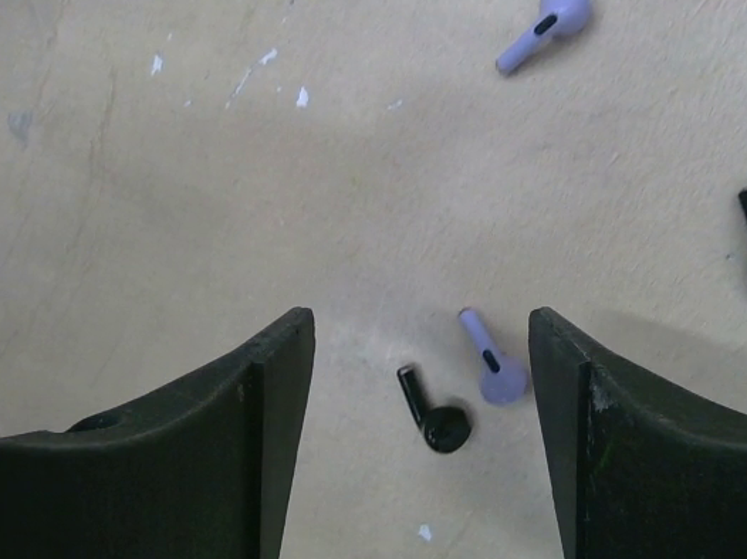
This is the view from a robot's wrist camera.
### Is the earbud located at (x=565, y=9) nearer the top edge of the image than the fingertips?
yes

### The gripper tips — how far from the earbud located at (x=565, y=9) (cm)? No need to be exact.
10

